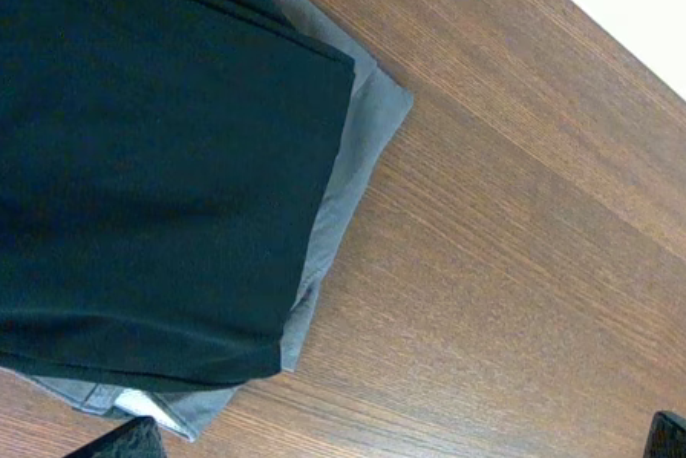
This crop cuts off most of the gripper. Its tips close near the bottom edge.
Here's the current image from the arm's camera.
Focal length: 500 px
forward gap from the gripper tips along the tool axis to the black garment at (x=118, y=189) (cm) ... 14.1
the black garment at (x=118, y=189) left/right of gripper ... left
